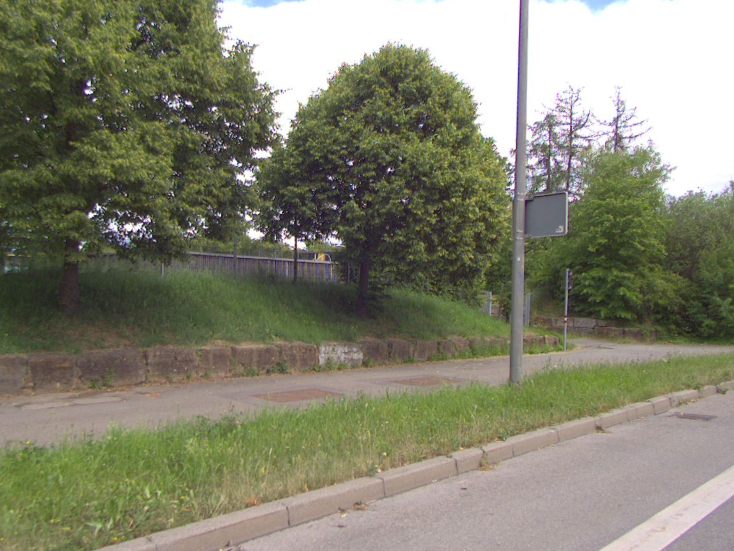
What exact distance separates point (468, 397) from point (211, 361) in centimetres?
682

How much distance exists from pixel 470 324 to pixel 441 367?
5.36 metres

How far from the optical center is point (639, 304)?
100 feet

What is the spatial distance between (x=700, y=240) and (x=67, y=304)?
1168 inches

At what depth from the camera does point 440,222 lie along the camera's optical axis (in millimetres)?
15983

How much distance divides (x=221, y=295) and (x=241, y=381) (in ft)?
14.0

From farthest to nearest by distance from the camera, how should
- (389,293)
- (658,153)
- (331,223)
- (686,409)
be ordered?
1. (658,153)
2. (389,293)
3. (331,223)
4. (686,409)

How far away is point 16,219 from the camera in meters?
9.59

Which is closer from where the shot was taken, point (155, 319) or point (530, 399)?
point (530, 399)

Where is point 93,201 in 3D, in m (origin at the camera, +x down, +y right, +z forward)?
(-1.23, -4.72, 10.10)

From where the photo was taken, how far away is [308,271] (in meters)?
25.5

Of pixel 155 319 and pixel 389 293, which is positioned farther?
pixel 389 293

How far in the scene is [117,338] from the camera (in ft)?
39.5

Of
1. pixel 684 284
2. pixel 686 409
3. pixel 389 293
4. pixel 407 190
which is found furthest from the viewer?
pixel 684 284

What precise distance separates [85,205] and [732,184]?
120 ft

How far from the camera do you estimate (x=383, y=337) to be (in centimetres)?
1750

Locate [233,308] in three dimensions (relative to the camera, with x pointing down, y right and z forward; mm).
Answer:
(817, -3494, 15671)

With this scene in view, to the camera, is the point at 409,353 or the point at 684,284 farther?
the point at 684,284

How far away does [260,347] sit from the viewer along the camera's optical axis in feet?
45.3

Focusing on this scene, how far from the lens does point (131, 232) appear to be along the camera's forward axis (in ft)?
36.6

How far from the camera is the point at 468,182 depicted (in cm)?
1588

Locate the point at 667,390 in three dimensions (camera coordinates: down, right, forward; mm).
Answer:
(1702, 4537, 10059)

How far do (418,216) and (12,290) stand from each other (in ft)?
31.8
